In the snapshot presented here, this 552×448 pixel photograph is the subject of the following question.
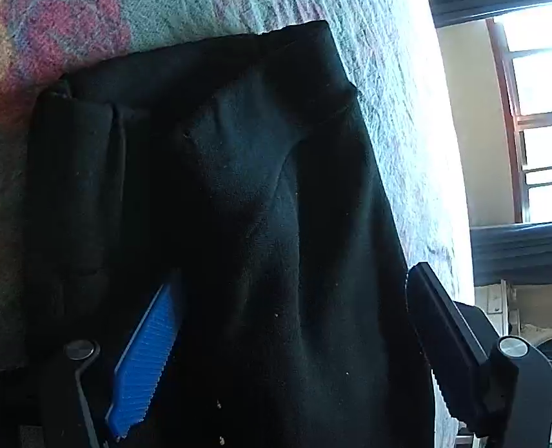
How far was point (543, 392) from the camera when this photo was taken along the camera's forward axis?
59 mm

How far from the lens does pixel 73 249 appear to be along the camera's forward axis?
0.09m

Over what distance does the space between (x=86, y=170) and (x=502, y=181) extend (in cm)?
342.1

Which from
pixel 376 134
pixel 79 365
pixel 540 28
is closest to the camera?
pixel 79 365

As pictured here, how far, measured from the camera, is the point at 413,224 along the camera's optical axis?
51.7 centimetres

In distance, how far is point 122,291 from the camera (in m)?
0.10

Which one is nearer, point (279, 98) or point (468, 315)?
point (468, 315)

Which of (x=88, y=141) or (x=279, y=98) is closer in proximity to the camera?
(x=88, y=141)

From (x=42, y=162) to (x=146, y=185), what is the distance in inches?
1.37

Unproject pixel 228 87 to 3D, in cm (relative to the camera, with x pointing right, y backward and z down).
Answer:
(-1.6, -12.7, -4.6)

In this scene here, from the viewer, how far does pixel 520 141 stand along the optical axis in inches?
108.76

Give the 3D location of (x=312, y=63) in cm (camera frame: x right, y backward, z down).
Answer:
(1.5, -16.0, -6.9)

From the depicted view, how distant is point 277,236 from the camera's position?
13.6cm

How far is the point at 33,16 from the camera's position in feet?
0.26

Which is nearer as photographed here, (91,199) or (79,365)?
(79,365)

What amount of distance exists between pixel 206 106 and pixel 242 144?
0.02 m

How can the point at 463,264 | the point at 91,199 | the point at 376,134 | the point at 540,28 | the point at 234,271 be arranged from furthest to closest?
the point at 540,28 > the point at 463,264 > the point at 376,134 > the point at 234,271 > the point at 91,199

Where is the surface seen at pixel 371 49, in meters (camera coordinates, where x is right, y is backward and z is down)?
(0.104, -0.393, -0.188)

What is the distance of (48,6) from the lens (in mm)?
82

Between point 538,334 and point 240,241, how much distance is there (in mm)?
3517

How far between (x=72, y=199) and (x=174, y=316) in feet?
0.14

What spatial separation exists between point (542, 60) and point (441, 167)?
2564mm

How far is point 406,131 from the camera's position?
0.54 m
